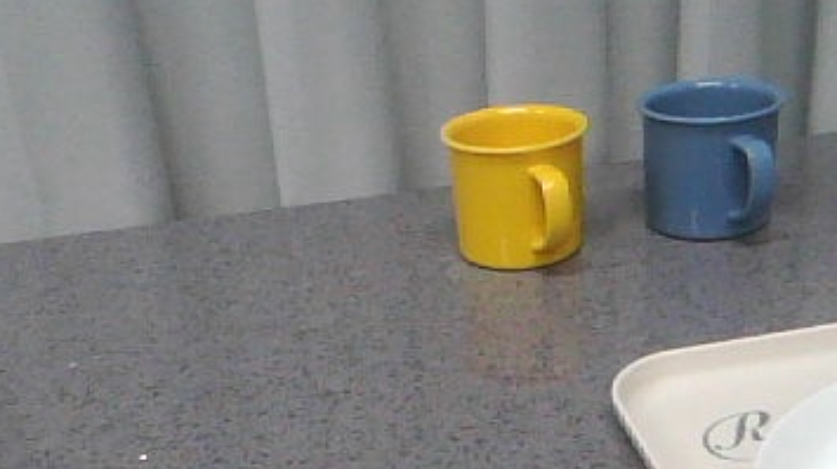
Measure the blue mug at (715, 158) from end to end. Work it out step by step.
Real size ≈ 7.0 cm
Edges: (645, 162), (774, 155)
Apparent size = √((774 - 645)² + (162 - 155)²) = 129 px
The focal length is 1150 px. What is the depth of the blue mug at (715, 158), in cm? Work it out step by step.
Distance from the camera = focal length × real size / apparent size = 1150 × 7.0 / 129 = 62.4 cm
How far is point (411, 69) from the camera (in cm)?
71.3
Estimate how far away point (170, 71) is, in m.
0.697
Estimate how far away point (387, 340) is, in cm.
54.7
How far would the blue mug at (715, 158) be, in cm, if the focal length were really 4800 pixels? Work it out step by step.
Distance from the camera = focal length × real size / apparent size = 4800 × 7.0 / 129 = 260.5 cm
